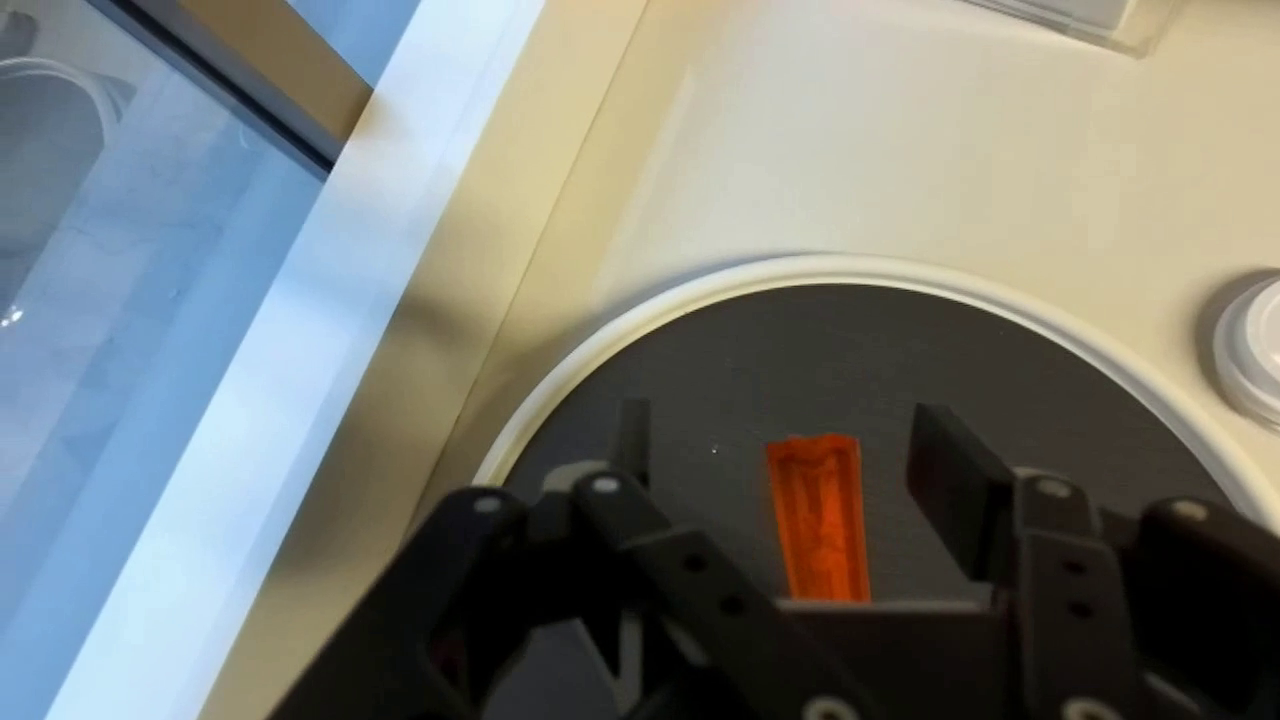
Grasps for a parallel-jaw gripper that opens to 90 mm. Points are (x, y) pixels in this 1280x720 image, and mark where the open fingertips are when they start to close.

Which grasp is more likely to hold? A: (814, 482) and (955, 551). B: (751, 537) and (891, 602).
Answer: B

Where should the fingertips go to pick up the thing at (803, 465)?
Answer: [[757, 519], [885, 515]]

